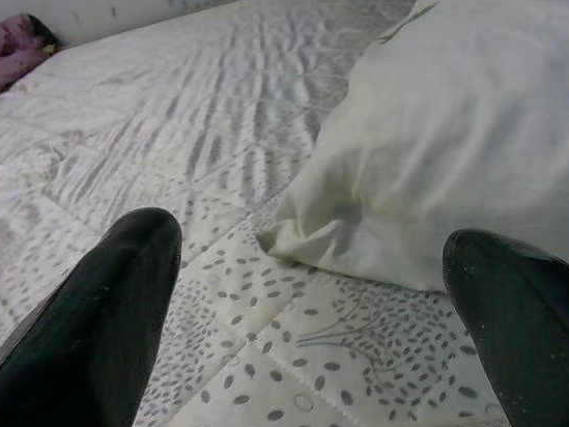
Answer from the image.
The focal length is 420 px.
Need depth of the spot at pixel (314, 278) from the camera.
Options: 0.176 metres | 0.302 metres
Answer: 0.302 metres
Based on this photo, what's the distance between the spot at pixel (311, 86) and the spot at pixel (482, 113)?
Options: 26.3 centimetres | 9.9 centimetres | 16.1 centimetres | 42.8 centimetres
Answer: 42.8 centimetres
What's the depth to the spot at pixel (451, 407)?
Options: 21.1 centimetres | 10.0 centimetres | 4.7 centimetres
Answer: 21.1 centimetres
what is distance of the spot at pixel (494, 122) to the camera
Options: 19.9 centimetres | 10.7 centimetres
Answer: 19.9 centimetres
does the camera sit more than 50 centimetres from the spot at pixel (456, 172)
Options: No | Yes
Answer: No
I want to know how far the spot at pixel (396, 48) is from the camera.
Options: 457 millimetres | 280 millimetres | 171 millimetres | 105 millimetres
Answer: 280 millimetres
